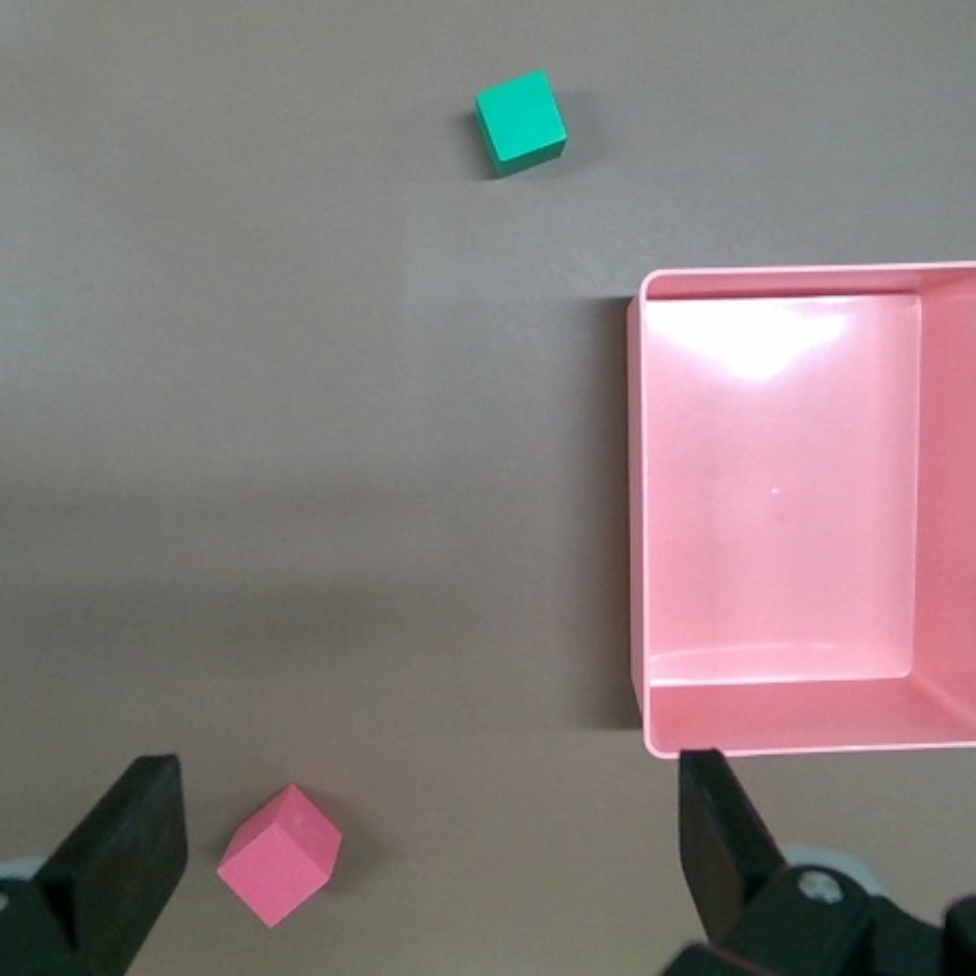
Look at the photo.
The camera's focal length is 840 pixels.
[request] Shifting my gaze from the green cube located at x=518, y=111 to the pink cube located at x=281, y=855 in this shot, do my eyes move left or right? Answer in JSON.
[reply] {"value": "left"}
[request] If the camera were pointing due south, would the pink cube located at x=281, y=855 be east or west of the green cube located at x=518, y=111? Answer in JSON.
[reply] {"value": "east"}
